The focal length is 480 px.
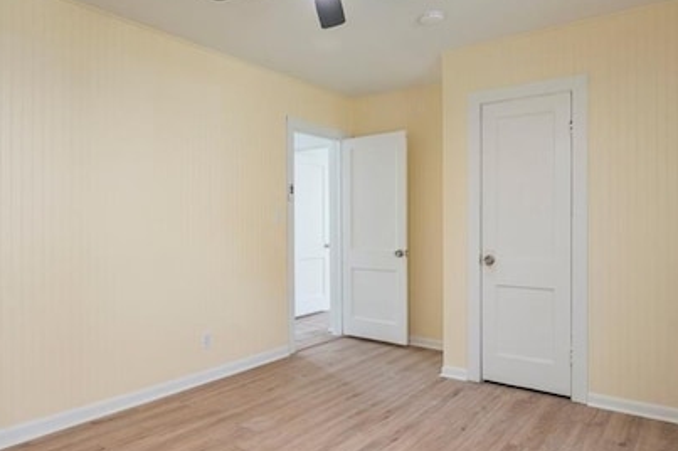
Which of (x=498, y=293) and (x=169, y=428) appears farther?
(x=498, y=293)

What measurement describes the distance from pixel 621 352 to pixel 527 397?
27.5 inches

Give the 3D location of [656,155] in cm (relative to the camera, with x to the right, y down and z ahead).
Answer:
(201, -44, 301)

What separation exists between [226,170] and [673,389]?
3508 mm

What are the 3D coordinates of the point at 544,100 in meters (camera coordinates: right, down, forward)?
(1.48, -0.91, 3.44)

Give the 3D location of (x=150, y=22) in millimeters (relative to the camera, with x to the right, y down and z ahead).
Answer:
(-1299, -1399, 3298)

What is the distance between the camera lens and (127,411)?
3203mm

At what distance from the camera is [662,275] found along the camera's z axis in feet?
9.81

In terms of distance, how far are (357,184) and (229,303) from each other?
1880mm

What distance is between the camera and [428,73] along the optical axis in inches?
173

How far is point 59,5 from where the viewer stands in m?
2.92

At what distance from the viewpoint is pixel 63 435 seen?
9.36 feet

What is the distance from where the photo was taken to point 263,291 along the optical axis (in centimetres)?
428

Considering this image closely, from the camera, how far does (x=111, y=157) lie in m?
3.21

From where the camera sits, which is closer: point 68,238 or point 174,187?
point 68,238

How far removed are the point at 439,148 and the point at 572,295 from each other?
201 centimetres

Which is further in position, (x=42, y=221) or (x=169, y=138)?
(x=169, y=138)

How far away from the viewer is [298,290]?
6.50 meters

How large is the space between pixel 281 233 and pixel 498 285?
1.99 meters

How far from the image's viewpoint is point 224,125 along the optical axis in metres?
3.95

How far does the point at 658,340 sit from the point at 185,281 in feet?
10.7
